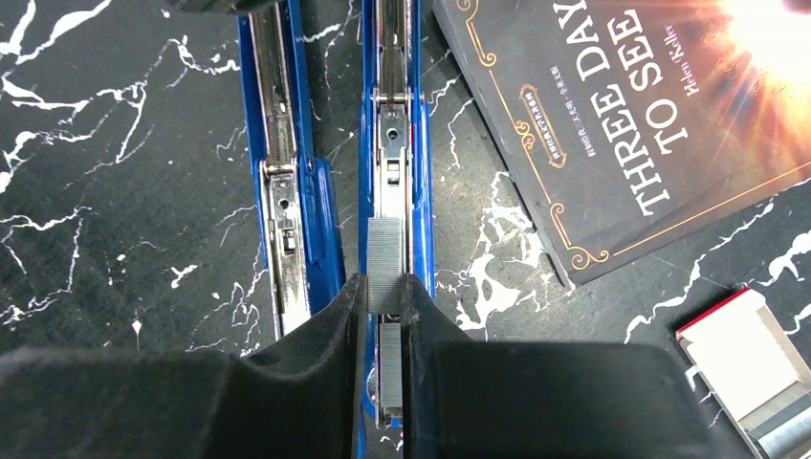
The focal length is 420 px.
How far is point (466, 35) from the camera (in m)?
0.175
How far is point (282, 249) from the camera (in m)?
0.171
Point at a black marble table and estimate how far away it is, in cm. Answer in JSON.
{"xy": [115, 191], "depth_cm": 19.9}
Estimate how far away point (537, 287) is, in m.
0.195
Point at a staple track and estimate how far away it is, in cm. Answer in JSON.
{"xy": [390, 143], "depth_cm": 16.9}
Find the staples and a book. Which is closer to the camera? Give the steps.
Staples: at (386, 254), depth ~ 15.4 cm
Book: at (622, 124), depth ~ 18.2 cm
Depths: 15.4 < 18.2
Closer: staples
